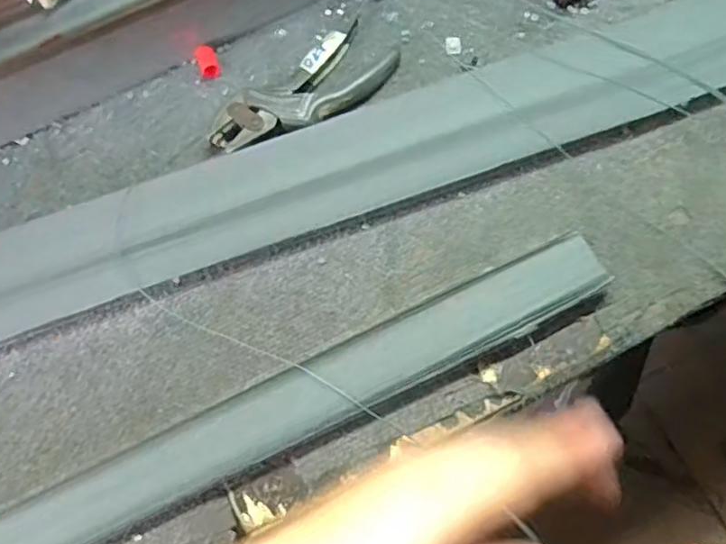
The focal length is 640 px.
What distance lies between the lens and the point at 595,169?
1.762ft

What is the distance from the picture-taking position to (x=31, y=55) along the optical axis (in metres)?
0.523

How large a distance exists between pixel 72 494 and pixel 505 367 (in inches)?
12.75

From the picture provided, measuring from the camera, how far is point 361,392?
45.1 cm

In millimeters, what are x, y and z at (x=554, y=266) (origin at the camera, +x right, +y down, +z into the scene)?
(141, -4, 477)

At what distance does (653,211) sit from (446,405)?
0.770ft

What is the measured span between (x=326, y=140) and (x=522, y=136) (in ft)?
0.530

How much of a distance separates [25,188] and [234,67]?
21.3cm

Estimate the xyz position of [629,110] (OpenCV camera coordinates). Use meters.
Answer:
(0.219, -0.133, 0.531)

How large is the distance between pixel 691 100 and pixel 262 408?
1.388 ft

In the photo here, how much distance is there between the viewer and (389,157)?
0.533 meters

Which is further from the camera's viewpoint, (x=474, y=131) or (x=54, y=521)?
(x=474, y=131)

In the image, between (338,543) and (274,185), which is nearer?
(338,543)

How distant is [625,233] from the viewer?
20.15 inches

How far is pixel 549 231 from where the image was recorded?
0.513 m

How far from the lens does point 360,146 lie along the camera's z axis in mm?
534

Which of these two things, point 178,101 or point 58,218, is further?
point 178,101

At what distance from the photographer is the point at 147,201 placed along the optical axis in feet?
1.702

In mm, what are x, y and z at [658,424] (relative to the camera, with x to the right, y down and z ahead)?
(649, 335, 1420)

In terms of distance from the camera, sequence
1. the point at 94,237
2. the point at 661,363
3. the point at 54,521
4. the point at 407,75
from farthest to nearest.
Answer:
1. the point at 661,363
2. the point at 407,75
3. the point at 94,237
4. the point at 54,521

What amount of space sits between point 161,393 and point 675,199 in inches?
17.20

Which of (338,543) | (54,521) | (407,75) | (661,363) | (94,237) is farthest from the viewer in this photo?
(661,363)

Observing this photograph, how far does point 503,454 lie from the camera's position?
0.819 ft
